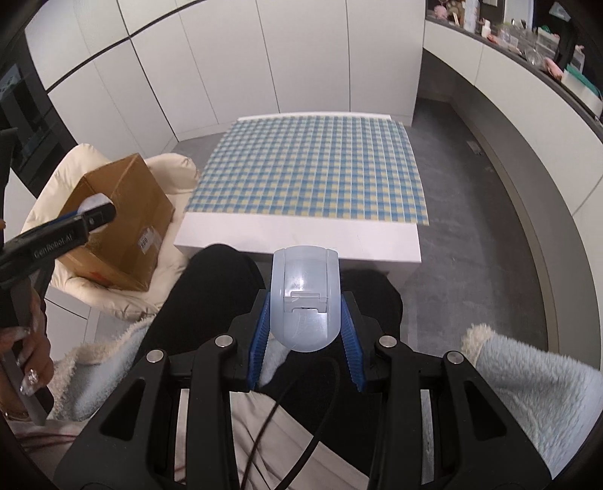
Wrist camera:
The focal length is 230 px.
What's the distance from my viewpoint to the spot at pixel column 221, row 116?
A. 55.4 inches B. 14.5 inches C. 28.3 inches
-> A
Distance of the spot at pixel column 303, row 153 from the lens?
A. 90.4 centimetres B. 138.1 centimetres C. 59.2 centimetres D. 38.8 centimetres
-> C
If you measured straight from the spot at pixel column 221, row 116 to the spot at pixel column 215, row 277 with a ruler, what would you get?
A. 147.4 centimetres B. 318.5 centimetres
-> A
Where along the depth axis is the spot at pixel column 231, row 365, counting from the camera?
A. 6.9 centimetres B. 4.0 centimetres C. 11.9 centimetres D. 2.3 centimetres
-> A
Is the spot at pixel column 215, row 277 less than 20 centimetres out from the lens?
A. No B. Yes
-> A
